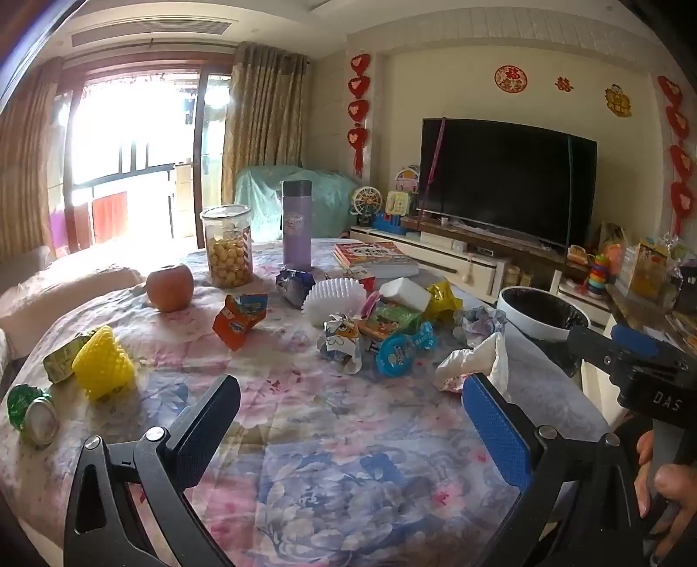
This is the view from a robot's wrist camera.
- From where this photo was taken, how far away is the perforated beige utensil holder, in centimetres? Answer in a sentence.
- I can't tell, because I don't see any perforated beige utensil holder.
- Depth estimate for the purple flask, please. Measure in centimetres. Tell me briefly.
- Approximately 60.8 cm.
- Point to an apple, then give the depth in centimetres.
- column 170, row 288, 45.2 cm
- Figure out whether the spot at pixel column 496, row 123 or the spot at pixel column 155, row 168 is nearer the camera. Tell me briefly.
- The spot at pixel column 496, row 123, it seems.
